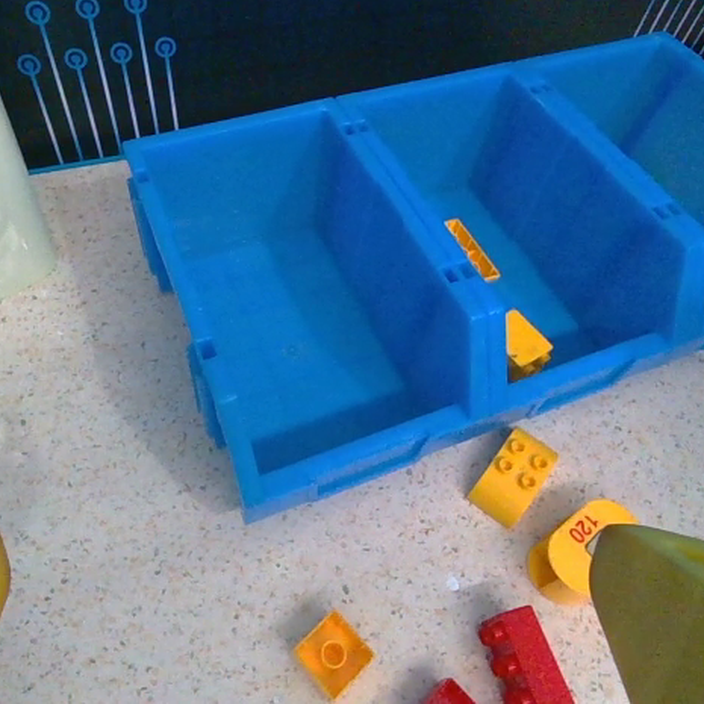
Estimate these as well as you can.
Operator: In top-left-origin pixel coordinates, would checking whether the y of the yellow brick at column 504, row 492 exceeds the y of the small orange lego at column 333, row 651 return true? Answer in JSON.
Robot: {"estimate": "no"}
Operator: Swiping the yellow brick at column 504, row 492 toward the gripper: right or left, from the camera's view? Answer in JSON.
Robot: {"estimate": "left"}
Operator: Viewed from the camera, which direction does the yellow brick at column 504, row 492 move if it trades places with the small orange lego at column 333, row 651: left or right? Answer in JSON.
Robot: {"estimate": "left"}
